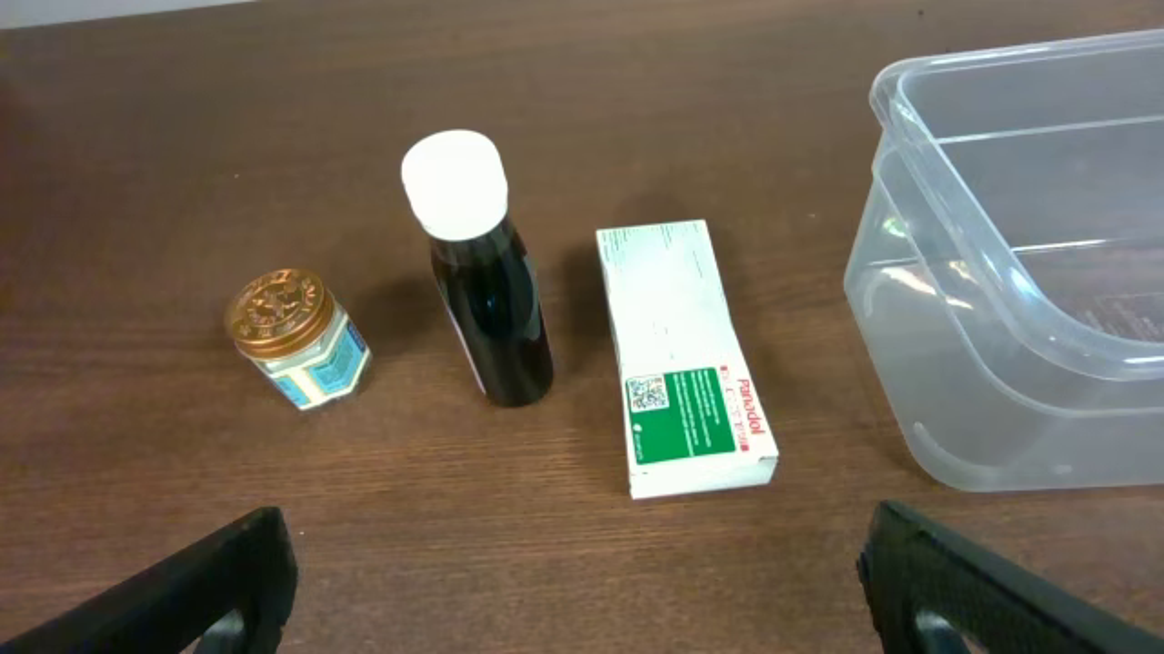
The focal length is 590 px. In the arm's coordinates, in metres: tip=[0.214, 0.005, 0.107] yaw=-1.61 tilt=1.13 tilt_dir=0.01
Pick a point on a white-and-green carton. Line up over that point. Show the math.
White-and-green carton: at (682, 355)
Going straight down, the gripper lands: below the image
Gap right in the image: about 0.029 m
Gap up in the image: about 0.098 m
Image right, in the arm's axes = (cos(yaw), sin(yaw)) = (cos(-1.61), sin(-1.61)) = (-0.039, -0.999)
Image up, in the arm's axes = (-sin(yaw), cos(yaw)) = (0.999, -0.039)
Move = gap right * image right + gap up * image up = 0.029 * (-0.039, -0.999) + 0.098 * (0.999, -0.039) = (0.097, -0.033) m
New position = tip + move = (0.214, 0.005) + (0.097, -0.033) = (0.311, -0.028) m
Length of the move = sqrt(0.097^2 + (-0.033)^2) = 0.102 m
Lined up before the move (within 0.02 m)? 0.102 >= 0.02, so no
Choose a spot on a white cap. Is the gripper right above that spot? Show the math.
White cap: at (455, 184)
Going straight down, the gripper lands: below the image
Gap right in the image: about -0.039 m
Gap up in the image: about 0.108 m
Image right, in the arm's axes = (cos(yaw), sin(yaw)) = (cos(-1.61), sin(-1.61)) = (-0.039, -0.999)
Image up, in the arm's axes = (-sin(yaw), cos(yaw)) = (0.999, -0.039)
Move = gap right * image right + gap up * image up = -0.039 * (-0.039, -0.999) + 0.108 * (0.999, -0.039) = (0.109, 0.035) m
New position = tip + move = (0.214, 0.005) + (0.109, 0.035) = (0.323, 0.040) m
Length of the move = sqrt(0.109^2 + 0.035^2) = 0.114 m
Lined up (within 0.02 m)? 0.114 >= 0.02, so no
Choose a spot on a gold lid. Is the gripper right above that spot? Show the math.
Gold lid: at (297, 336)
Going straight down, the gripper lands: below the image
Gap right in the image: about -0.117 m
Gap up in the image: about 0.103 m
Image right, in the arm's axes = (cos(yaw), sin(yaw)) = (cos(-1.61), sin(-1.61)) = (-0.039, -0.999)
Image up, in the arm's axes = (-sin(yaw), cos(yaw)) = (0.999, -0.039)
Move = gap right * image right + gap up * image up = -0.117 * (-0.039, -0.999) + 0.103 * (0.999, -0.039) = (0.107, 0.113) m
New position = tip + move = (0.214, 0.005) + (0.107, 0.113) = (0.321, 0.118) m
Length of the move = sqrt(0.107^2 + 0.113^2) = 0.156 m
Lined up (within 0.02 m)? 0.156 >= 0.02, so no
